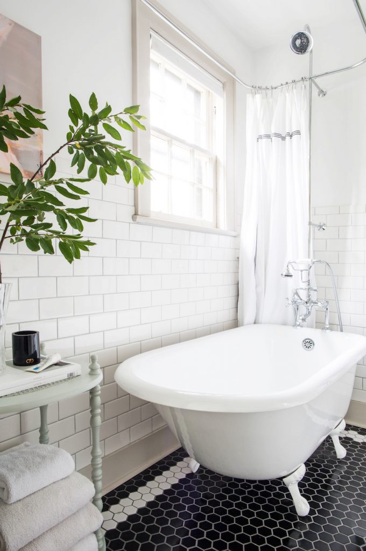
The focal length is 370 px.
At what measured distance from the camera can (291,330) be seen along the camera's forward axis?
8.66 ft

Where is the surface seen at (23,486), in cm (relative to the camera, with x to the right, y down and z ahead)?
(-45, 60, 104)

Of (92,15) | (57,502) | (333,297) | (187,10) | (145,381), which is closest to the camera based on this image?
(57,502)

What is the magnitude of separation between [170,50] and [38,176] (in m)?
1.40

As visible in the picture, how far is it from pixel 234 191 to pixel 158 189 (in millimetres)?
768

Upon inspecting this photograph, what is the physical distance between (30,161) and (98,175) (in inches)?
14.6

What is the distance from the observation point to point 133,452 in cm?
201

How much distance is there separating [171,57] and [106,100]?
0.79 metres

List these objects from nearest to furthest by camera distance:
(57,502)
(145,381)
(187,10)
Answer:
1. (57,502)
2. (145,381)
3. (187,10)

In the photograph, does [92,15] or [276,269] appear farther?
[276,269]

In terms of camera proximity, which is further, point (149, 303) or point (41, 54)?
point (149, 303)

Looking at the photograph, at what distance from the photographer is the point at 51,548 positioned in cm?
104

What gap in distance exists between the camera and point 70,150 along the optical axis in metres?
1.17

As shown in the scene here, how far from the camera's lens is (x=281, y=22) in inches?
112

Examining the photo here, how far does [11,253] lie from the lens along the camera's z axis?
4.75ft

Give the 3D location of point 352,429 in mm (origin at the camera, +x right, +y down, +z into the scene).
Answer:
(1218, 1105, 2643)

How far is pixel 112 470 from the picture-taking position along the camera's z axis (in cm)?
188

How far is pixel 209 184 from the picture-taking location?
2.86 m

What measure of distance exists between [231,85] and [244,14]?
48 cm

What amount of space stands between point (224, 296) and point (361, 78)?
1923mm

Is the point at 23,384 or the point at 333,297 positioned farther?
the point at 333,297

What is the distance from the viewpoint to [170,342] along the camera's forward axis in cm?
231

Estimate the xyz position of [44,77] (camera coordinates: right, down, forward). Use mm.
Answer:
(-591, -847, 1573)
